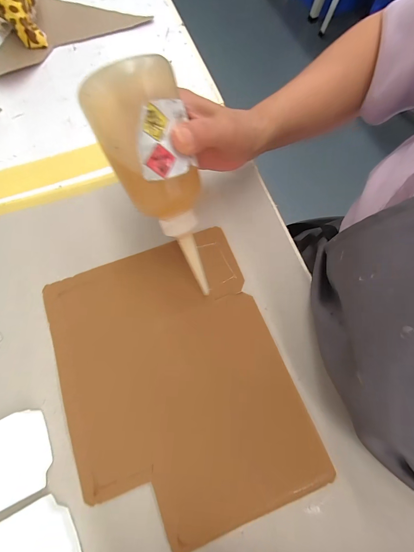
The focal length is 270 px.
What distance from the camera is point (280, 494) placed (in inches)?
8.67

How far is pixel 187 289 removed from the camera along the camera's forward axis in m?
0.266

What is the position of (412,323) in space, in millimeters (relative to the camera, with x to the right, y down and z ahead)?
(113, 26, 156)

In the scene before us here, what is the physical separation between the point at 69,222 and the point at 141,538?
283mm

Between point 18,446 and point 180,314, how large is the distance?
0.556ft

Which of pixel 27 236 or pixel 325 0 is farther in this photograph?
pixel 325 0

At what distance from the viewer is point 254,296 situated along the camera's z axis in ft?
0.876

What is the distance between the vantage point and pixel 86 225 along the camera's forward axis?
27.2 cm

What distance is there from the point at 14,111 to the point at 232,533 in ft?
1.634

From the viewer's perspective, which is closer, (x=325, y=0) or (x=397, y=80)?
(x=397, y=80)

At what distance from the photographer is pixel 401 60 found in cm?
22.7

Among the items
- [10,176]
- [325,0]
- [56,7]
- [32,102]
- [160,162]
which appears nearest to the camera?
[160,162]

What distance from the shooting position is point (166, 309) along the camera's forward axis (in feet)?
0.854

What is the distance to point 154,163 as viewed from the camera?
0.169m

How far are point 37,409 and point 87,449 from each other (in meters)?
0.054

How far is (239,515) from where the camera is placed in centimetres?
21.5

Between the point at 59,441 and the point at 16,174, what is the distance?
0.921ft

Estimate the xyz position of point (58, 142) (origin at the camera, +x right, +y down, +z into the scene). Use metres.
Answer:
(-0.182, -0.164, 0.312)

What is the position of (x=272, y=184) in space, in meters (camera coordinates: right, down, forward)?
(0.098, -0.138, 0.404)

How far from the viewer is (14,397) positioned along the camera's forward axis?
0.731 feet

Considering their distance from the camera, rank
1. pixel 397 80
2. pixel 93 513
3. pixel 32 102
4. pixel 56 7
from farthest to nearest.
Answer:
pixel 56 7
pixel 32 102
pixel 397 80
pixel 93 513

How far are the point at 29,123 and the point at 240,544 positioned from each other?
0.477m

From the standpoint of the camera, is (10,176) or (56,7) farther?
(56,7)
